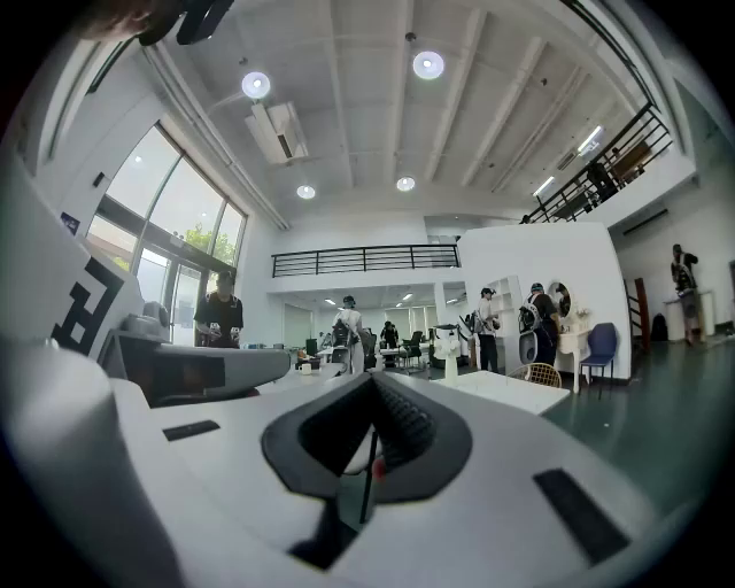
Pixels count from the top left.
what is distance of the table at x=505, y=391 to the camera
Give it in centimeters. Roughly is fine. 70 cm
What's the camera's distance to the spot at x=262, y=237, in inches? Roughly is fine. 196 in
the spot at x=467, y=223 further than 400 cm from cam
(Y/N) Y
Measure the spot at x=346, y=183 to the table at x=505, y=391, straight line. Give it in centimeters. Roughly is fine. 676 cm
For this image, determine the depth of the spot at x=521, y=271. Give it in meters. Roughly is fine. 2.67 m
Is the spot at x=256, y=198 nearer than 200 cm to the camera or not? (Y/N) N
